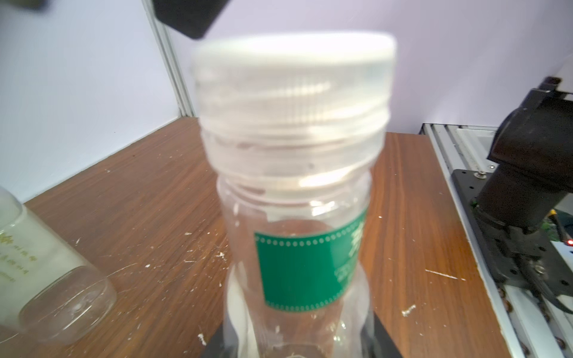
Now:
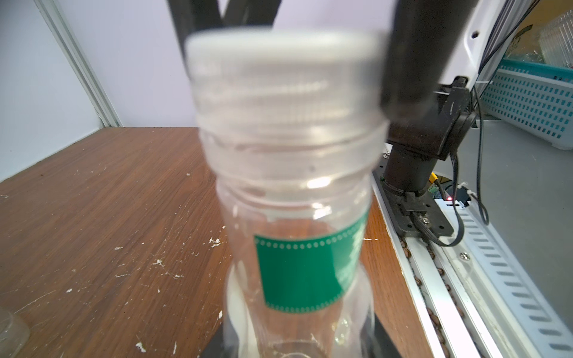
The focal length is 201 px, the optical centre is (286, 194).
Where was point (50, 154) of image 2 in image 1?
[140, 138]
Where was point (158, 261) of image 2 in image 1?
[221, 254]
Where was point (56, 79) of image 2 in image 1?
[151, 73]
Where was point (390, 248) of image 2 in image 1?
[484, 295]
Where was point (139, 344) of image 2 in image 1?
[200, 335]
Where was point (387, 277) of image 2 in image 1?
[479, 332]
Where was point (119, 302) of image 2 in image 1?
[186, 287]
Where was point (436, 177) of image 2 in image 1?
[554, 212]
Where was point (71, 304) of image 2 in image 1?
[148, 279]
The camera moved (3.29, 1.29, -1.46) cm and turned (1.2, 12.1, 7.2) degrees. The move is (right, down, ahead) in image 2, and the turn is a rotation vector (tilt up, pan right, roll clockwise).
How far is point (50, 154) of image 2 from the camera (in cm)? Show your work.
Match in image 1: (140, 138)
Lens distortion: small
Corrected for the turn = (140, 138) rotated by (-1.2, -12.1, -7.2) degrees = (56, 157)
Parallax in x = 56 - 50 = 6 px, too small to triangulate
Depth ≈ 48.3 cm
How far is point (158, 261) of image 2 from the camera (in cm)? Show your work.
Match in image 1: (221, 254)
Lens distortion: small
Corrected for the turn = (221, 254) rotated by (-1.2, -12.1, -7.2) degrees = (179, 276)
Parallax in x = 179 - 158 = 21 px
Pixels from centre = 179 - 286 = -107 px
Depth = (focal length * move right - pixels from centre * move ahead) / parallax = (201 * 3.29 - (-107) * (-1.46)) / 21 = (661.29 - 156.22) / 21 = 505.07 / 21 = 24.1 cm
